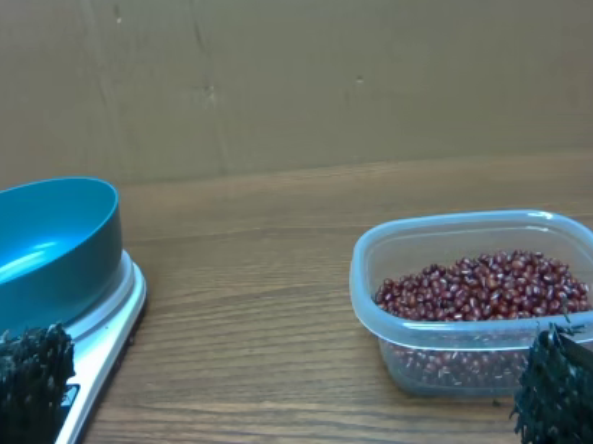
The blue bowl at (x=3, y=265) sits 41.1 centimeters from the camera.
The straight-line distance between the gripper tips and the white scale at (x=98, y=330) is 31.0 centimeters.
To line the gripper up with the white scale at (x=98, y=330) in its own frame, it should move 15.5 centimeters left and 17.7 centimeters down.
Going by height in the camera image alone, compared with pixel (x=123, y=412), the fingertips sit higher.
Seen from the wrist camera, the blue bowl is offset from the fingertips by 26.5 centimeters left.
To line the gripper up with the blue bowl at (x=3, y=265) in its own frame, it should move 26.5 centimeters left and 16.6 centimeters down.
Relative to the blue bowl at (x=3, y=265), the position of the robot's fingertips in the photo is lower.
